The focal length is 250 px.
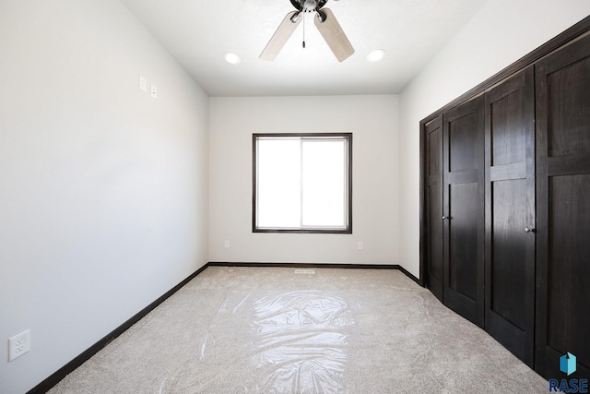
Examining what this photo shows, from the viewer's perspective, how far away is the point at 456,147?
2.36 metres

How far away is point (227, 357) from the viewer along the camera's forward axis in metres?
1.71

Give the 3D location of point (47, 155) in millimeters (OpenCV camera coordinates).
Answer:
(-1441, -242, 1427)

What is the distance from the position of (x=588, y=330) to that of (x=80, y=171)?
3.10m

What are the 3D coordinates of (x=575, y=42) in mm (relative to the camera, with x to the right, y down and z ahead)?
(1517, -832, 1324)

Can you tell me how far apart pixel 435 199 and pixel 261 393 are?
2.52 metres

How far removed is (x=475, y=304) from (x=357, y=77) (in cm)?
284

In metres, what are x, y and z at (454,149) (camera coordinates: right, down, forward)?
(1.56, -0.46, 2.40)

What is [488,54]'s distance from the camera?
1955 millimetres

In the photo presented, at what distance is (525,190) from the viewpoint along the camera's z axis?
1.63 meters

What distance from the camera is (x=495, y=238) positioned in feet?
6.23

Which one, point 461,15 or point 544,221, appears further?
point 461,15

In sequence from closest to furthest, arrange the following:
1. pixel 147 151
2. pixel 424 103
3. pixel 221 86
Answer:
1. pixel 147 151
2. pixel 424 103
3. pixel 221 86

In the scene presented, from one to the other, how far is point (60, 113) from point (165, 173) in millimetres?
1205

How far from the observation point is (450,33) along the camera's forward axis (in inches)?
91.8

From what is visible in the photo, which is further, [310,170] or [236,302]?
[310,170]

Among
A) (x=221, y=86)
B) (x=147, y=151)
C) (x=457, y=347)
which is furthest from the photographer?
(x=221, y=86)

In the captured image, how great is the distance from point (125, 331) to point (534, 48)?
11.9ft

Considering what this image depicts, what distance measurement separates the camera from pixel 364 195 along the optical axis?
3834 mm

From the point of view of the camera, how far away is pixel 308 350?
1785 millimetres

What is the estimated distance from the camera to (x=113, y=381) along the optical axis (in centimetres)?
149

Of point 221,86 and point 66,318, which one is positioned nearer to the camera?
point 66,318

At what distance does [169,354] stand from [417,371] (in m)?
1.68
